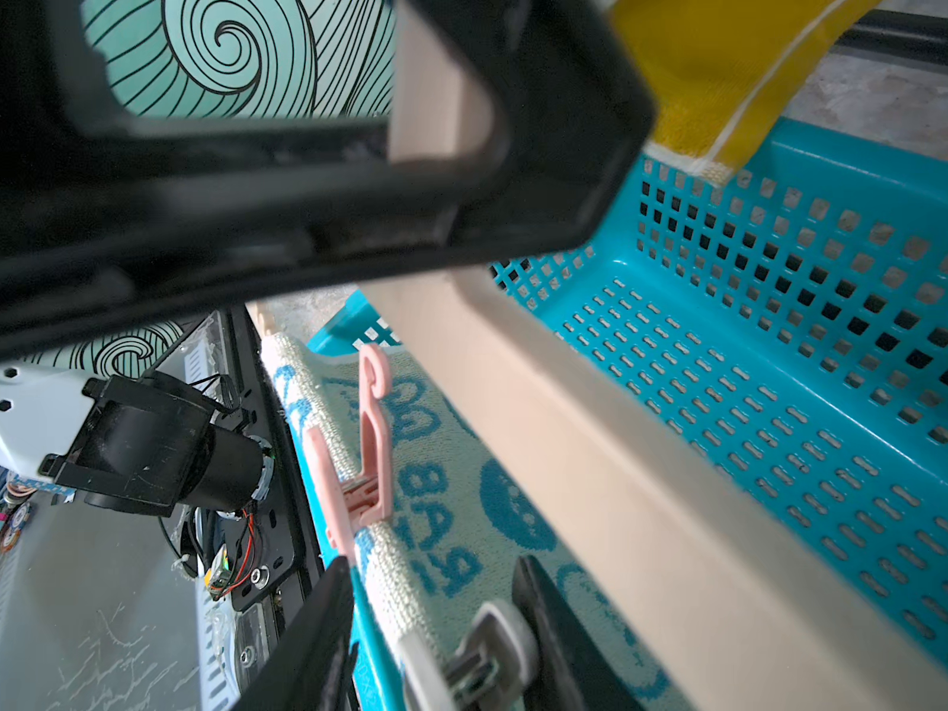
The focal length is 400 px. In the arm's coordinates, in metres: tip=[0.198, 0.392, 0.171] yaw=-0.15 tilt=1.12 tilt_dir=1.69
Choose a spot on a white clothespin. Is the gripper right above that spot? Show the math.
White clothespin: at (486, 653)
Where the gripper would land: (571, 613)
Gap right in the picture ≈ 0.018 m (measured parallel to the ground, though from here the point appears left of the landing spot)
Gap up in the picture ≈ -0.012 m
Picture right, in the arm's axes = (cos(yaw), sin(yaw)) = (cos(-0.15), sin(-0.15)) = (0.989, -0.149)
Picture up, in the arm's axes = (-sin(yaw), cos(yaw)) = (0.149, 0.989)
Move = gap right * picture right + gap up * picture up = 0.018 * (0.989, -0.149) + (-0.012) * (0.149, 0.989) = (0.016, -0.015) m
Goal = tip + move = (0.198, 0.392) + (0.016, -0.015) = (0.214, 0.377) m
Length of the move = sqrt(0.016^2 + (-0.015)^2) = 0.022 m
Lined up (within 0.02 m)? 0.022 >= 0.02, so no
